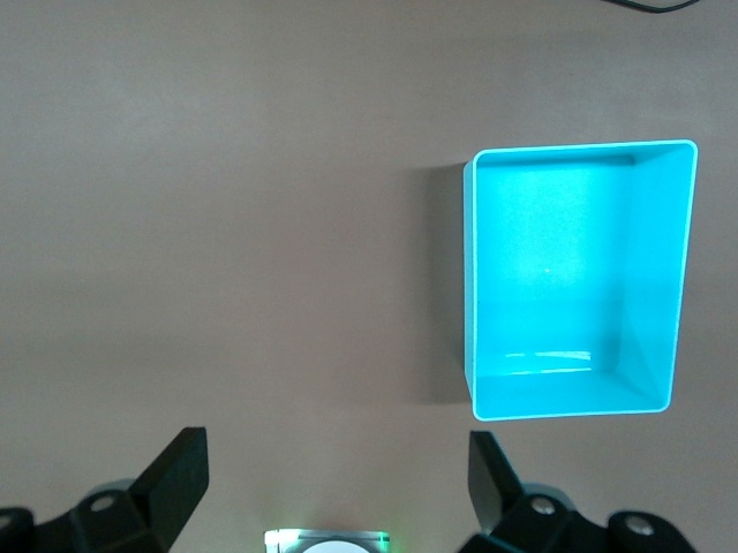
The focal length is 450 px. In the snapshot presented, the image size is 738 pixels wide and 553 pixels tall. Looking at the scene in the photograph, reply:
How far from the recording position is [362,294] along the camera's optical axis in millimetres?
613

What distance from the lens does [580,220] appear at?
0.59 metres

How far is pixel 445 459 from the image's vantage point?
672 millimetres

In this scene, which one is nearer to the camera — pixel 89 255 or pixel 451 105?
pixel 451 105

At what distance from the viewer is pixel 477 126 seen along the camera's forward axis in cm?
56.2

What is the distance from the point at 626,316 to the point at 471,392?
25.3cm

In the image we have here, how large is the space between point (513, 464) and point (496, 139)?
47.6 cm

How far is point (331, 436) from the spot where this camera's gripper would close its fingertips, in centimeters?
53.2

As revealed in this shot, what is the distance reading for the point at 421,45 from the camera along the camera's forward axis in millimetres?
540

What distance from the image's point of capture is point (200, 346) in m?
0.63

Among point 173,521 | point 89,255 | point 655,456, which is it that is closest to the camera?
point 173,521

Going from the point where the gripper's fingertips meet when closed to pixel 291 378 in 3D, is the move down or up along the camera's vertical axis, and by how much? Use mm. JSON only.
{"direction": "down", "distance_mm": 84}

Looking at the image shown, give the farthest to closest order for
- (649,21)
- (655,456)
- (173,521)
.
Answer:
(655,456)
(649,21)
(173,521)

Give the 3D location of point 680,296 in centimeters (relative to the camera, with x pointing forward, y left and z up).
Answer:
(51.1, -35.7, -2.1)

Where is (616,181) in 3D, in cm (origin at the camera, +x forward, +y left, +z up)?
(57.7, -31.9, 12.6)

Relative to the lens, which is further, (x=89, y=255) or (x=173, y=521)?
(x=89, y=255)

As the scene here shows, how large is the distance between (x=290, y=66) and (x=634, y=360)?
59.1 centimetres

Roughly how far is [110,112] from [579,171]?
603 mm

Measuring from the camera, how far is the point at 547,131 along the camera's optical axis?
56.3 centimetres

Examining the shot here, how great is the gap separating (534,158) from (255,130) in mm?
347

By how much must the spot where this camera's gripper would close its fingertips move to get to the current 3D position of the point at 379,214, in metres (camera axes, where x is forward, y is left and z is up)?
(0.424, -0.021, 0.143)

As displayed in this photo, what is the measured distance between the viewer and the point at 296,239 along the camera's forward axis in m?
0.59

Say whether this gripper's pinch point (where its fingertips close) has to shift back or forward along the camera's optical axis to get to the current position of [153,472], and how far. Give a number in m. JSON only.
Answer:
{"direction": "back", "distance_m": 0.044}

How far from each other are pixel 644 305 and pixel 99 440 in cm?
79.8

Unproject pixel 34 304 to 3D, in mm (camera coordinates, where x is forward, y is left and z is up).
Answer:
(617, 472, -37)

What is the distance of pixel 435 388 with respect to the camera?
0.65 metres
